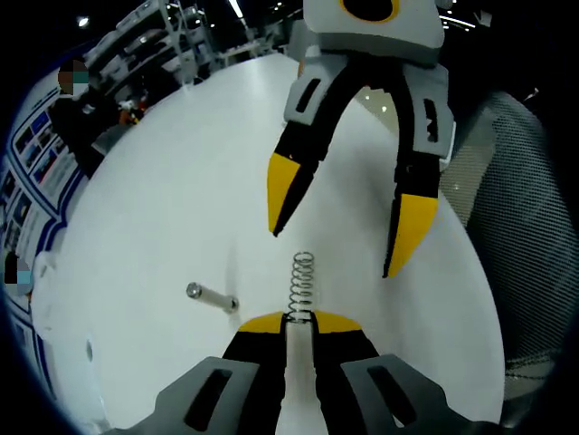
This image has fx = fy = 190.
Which is the far one, the spot at x=245, y=65 or the spot at x=390, y=256?
a: the spot at x=390, y=256 b: the spot at x=245, y=65
Answer:
b: the spot at x=245, y=65
Taking 70mm as the threshold, is the spot at x=225, y=311 beyond it from the camera?
a: Yes b: No
Answer:
a: Yes
Guess how far the spot at x=187, y=85 is from the lens.
a: 3269mm b: 5948mm c: 988mm d: 1797mm
Answer:
c: 988mm
Along the optical axis, what's the offset from the spot at x=374, y=266 to the spot at x=447, y=188?
a: 182mm b: 35mm c: 60mm d: 105mm
Answer:
b: 35mm
500mm — is the spot at x=147, y=195 closer than that to the camera?
a: Yes b: No
Answer:
a: Yes
Q: distance between the spot at x=390, y=256 and the spot at x=447, y=188?
a: 189mm b: 125mm
Answer:
a: 189mm
what's the real distance the spot at x=245, y=65 to the spot at x=147, y=195
a: 1069mm b: 665mm c: 413mm
Answer:
a: 1069mm
What is the distance between the spot at x=374, y=266 and the spot at x=225, y=311, measured point to point?
a: 489mm b: 213mm c: 323mm d: 140mm
Answer:
d: 140mm
